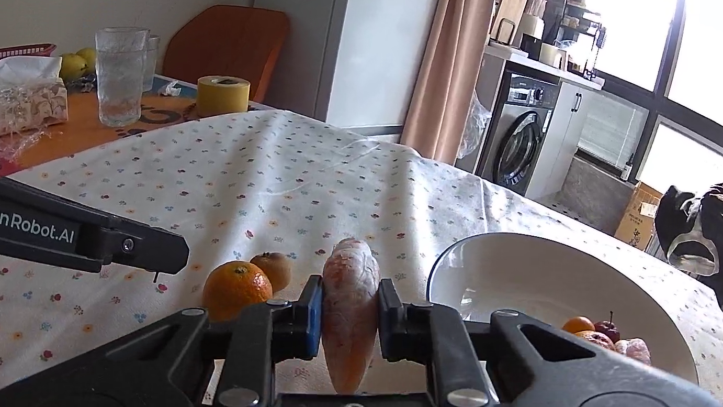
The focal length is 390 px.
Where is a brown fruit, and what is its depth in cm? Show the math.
Pixel: (277, 265)
Opposite edges: (263, 253), (288, 284)
Size in the image = √((288 - 263)² + (284 - 253)²) = 40 px
Physical size ≈ 2.5 cm
Depth = focal length · physical size / size in the image = 390 · 2.5 / 40 = 24.4 cm
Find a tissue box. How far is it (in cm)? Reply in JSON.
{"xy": [38, 105], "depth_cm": 37.6}
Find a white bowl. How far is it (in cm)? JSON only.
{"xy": [546, 279], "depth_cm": 27.7}
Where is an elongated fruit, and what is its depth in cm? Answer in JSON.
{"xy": [352, 272], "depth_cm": 12.6}
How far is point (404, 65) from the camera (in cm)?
116.3
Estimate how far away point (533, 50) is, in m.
1.777
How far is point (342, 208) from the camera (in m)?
0.361
